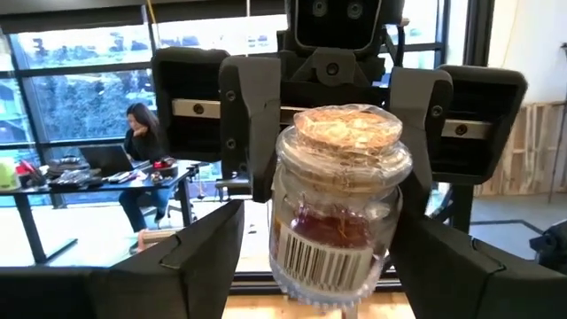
Seen from the gripper's frame, the fingertips reach the barcode label at (328, 268) by moving 0 centimetres to the right, 0 centimetres down and 3 centimetres back.
